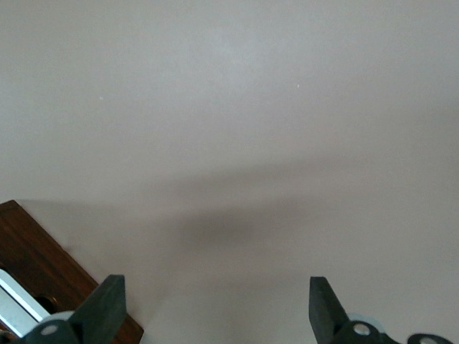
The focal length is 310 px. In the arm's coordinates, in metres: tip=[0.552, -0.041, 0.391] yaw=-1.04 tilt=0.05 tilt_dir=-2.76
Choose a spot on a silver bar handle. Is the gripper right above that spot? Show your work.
Silver bar handle: at (5, 302)
Where the gripper would land: (231, 148)
Gap right in the image ≈ -0.307 m
Gap up in the image ≈ -0.181 m
Image right, in the arm's axes = (cos(yaw), sin(yaw)) = (cos(-1.04), sin(-1.04)) = (0.506, -0.862)
Image up, in the arm's axes = (-sin(yaw), cos(yaw)) = (0.862, 0.506)
Move = gap right * image right + gap up * image up = -0.307 * (0.506, -0.862) + (-0.181) * (0.862, 0.506) = (-0.311, 0.173) m
New position = tip + move = (0.552, -0.041) + (-0.311, 0.173) = (0.241, 0.132) m
Distance to move = sqrt((-0.311)^2 + 0.173^2) = 0.356 m
Lined up (within 0.02 m)? 0.356 >= 0.02, so no
